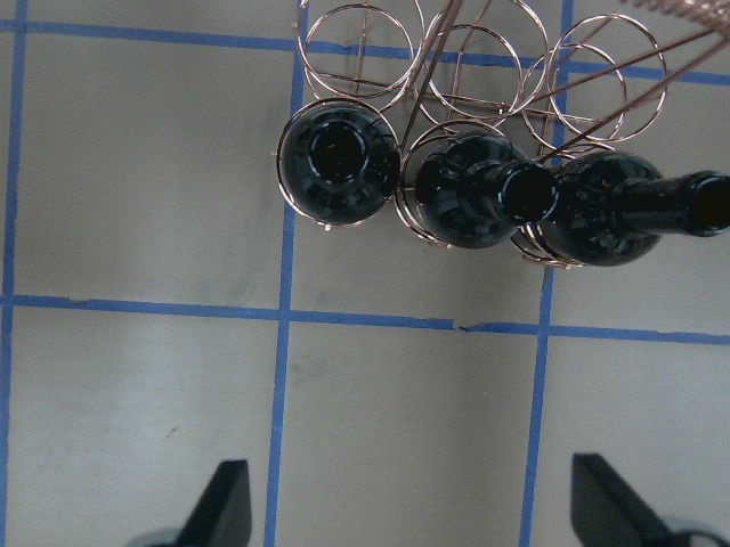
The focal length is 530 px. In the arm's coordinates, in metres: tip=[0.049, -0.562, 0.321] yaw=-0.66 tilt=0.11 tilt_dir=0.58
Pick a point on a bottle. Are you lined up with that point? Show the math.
Bottle: pixel (614, 211)
Where the gripper would land: (369, 341)
Gap right in the image ≈ 0.133 m
Gap up in the image ≈ 0.094 m
Image right, in the arm's axes = (cos(yaw), sin(yaw)) = (cos(-0.66), sin(-0.66)) = (0.790, -0.613)
Image up, in the arm's axes = (-sin(yaw), cos(yaw)) = (0.613, 0.790)
Move = gap right * image right + gap up * image up = 0.133 * (0.790, -0.613) + 0.094 * (0.613, 0.790) = (0.163, -0.007) m
Goal = tip + move = (0.049, -0.562) + (0.163, -0.007) = (0.212, -0.569) m
Distance to move = sqrt(0.163^2 + (-0.007)^2) = 0.163 m
Lined up (within 0.02 m)? 0.163 >= 0.02, so no
